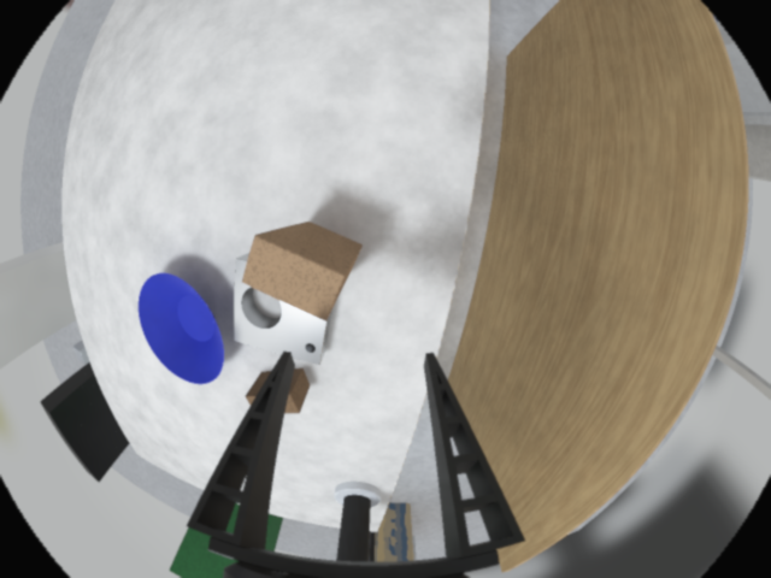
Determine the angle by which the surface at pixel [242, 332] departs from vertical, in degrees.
90

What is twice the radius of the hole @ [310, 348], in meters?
0.012

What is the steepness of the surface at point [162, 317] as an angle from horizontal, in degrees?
47

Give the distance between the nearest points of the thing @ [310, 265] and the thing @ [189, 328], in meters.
0.108

